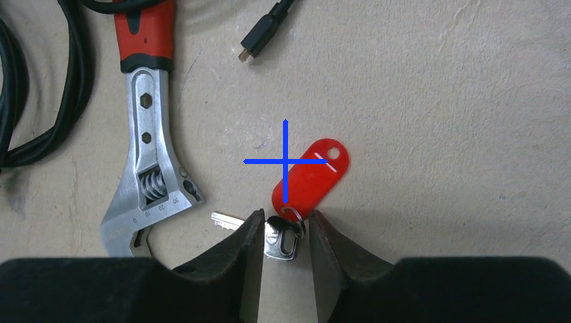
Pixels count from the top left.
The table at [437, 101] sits 135 millimetres from the camera.
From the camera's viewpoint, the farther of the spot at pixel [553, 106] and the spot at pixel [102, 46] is the spot at pixel [102, 46].
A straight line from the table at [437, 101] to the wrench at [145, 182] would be 157 millimetres long.
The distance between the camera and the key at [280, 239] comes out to 153 millimetres.
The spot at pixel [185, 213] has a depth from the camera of 171 millimetres.
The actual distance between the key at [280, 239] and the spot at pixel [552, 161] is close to 129 millimetres.
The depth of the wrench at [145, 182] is 162 millimetres.
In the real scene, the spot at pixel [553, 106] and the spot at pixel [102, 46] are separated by 240 millimetres, point to point.
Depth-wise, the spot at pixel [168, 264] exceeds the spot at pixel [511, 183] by 47 millimetres.
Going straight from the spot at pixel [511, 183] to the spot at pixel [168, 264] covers 187 millimetres.
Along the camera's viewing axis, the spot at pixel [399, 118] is 140 millimetres out.
